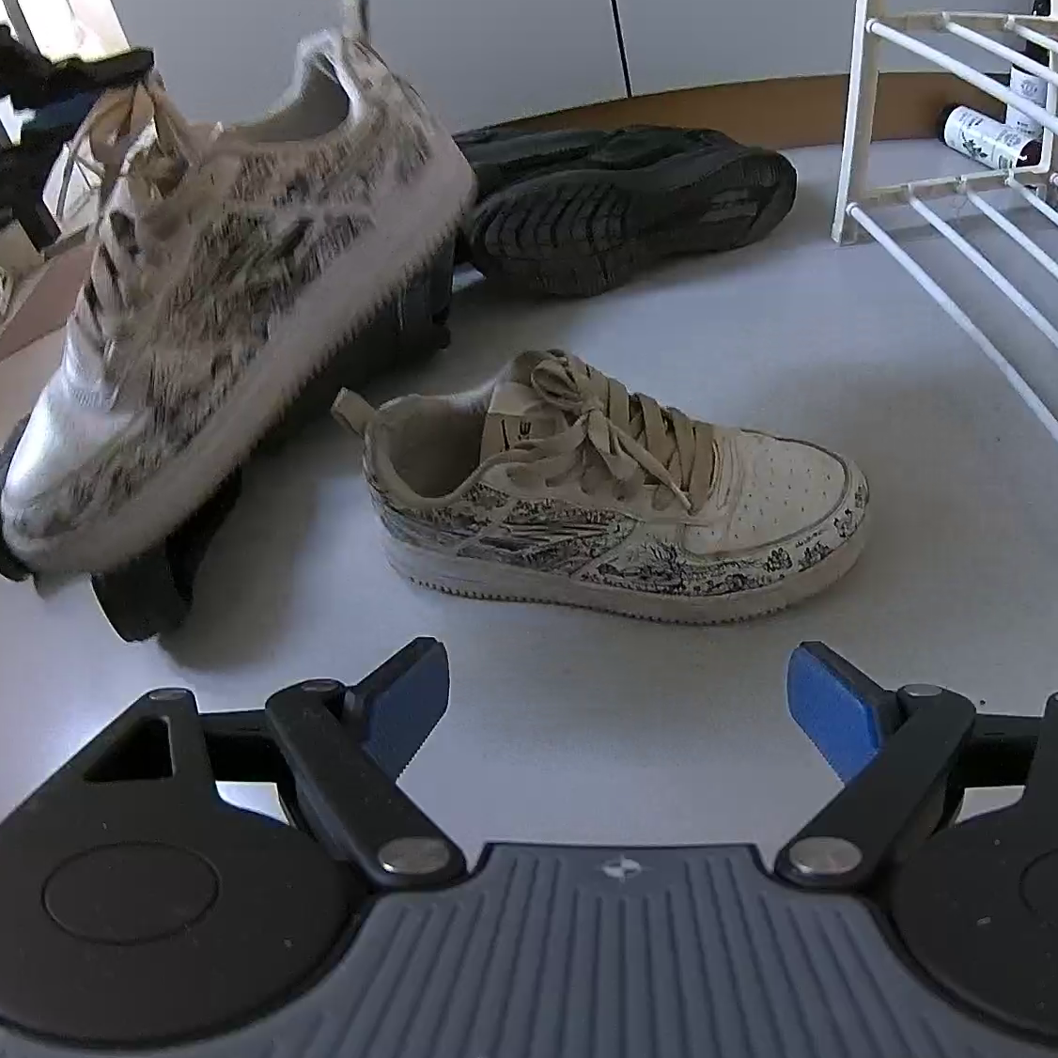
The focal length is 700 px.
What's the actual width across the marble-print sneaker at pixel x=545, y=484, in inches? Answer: 4.9 inches.
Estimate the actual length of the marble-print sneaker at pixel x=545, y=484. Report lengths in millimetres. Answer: 269 millimetres.
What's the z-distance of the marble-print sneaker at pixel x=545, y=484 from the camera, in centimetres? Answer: 34.2 centimetres.
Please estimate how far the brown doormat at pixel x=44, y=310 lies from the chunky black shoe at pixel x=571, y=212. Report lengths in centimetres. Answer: 106.9 centimetres.
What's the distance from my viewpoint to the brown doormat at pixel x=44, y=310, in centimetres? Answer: 89.0 centimetres.
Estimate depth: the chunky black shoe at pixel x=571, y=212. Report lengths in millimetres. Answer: 510 millimetres.
